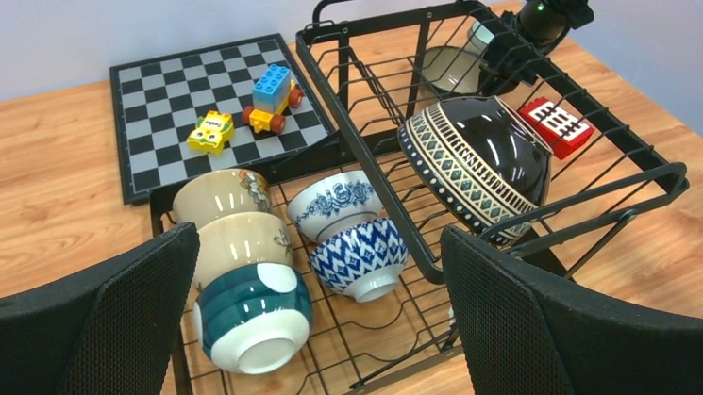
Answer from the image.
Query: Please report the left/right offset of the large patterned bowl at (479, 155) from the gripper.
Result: right by 9.3 cm
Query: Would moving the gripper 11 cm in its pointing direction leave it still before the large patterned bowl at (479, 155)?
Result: no
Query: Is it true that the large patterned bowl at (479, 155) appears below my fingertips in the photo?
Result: no
